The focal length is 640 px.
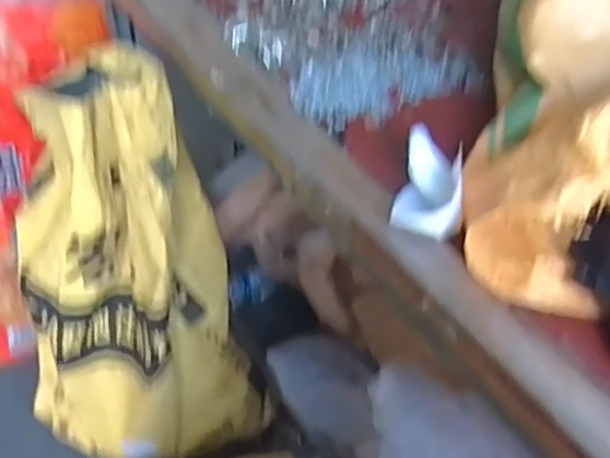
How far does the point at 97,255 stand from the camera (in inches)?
35.56

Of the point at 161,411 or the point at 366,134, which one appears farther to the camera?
the point at 161,411

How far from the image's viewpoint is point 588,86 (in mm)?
606

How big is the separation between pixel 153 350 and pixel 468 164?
1.843 feet

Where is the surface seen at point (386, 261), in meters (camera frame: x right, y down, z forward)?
(0.067, 0.027, 0.523)

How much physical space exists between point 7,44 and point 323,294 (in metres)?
0.67

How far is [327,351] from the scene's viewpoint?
42.68 inches

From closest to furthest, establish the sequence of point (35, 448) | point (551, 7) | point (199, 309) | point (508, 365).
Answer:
point (508, 365), point (551, 7), point (199, 309), point (35, 448)

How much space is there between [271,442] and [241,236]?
1.265 ft

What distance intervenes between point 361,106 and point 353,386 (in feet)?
1.74

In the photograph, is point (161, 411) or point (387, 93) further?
point (161, 411)

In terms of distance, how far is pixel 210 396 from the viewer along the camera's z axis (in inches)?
43.00

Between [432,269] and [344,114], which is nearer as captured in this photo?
[432,269]

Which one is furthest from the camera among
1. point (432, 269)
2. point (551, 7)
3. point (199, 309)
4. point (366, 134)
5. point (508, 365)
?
point (199, 309)

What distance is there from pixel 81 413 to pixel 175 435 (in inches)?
6.41

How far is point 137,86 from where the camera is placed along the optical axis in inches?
28.16

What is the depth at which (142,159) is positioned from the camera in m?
0.77

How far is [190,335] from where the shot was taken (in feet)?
3.45

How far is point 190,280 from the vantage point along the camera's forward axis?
1.02 meters

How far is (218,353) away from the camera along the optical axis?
1071 millimetres

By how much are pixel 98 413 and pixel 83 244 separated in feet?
1.18

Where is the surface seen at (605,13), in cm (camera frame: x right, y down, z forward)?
(27.5, -19.7, 57.7)

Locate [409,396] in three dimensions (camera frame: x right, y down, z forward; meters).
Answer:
(0.131, 0.210, 0.794)
